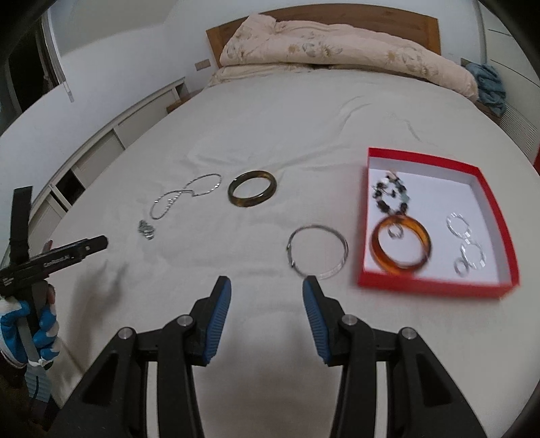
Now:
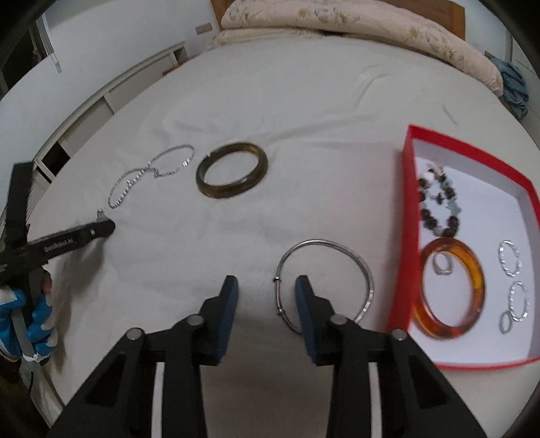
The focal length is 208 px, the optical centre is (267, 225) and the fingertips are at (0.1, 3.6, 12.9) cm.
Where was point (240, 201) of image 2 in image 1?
[261, 207]
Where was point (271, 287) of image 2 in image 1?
[285, 252]
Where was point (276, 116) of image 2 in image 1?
[280, 150]
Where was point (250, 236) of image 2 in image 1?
[269, 226]
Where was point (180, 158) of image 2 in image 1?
[210, 183]
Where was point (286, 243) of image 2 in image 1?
[293, 227]
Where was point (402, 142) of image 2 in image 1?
[366, 160]
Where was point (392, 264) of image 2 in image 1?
[359, 234]
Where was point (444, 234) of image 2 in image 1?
[396, 214]
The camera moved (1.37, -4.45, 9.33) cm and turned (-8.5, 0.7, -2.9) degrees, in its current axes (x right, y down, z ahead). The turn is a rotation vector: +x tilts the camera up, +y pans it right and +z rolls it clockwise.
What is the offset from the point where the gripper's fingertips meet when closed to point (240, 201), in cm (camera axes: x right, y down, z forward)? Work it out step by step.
Same point in image 1: (261, 207)
Lens distortion: small
Without the rotation = (261, 207) rotated by (8.5, -0.7, 2.9) degrees = (260, 175)
Shift in y = 175 − 201 = -26 px
Pixels from centre = 175 − 225 = -50 px
Depth = (focal length × move down − pixels from centre × move ahead) / shift = (208 × (-4.45) − (-50) × 9.33) / (-26) = (-925.6 − (-466.5)) / (-26) = -459.1 / (-26) = 17.7 cm
Right of the camera = (x − centre x) × depth / focal length = (240 − 267) × 17.7 / 208 = -2.3 cm
Down from the camera = (y − centre y) × depth / focal length = (201 − 225) × 17.7 / 208 = -2.0 cm
Offset = (right, down, depth) − fingertips = (-2.3, -2.0, 17.7) − (0.1, 3.6, 12.9) = (-2.4, -5.6, 4.8) cm
Between the fingers? no
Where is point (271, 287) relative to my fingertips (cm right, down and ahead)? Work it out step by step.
Same point in image 1: (285, 252)
Lens distortion: small
Without the rotation = (285, 252) rotated by (8.5, -0.7, 2.9) degrees = (282, 222)
Shift in y = 222 − 287 = -65 px
Pixels from centre = 222 − 225 = -3 px
Depth = (focal length × move down − pixels from centre × move ahead) / shift = (208 × (-4.45) − (-3) × 9.33) / (-65) = (-925.6 − (-27.99)) / (-65) = -897.61 / (-65) = 13.8 cm
Right of the camera = (x − centre x) × depth / focal length = (271 − 267) × 13.8 / 208 = 0.3 cm
Down from the camera = (y − centre y) × depth / focal length = (287 − 225) × 13.8 / 208 = 4.1 cm
Offset = (right, down, depth) − fingertips = (0.3, 4.1, 13.8) − (0.1, 3.6, 12.9) = (0.2, 0.5, 0.9) cm
Between the fingers? maybe
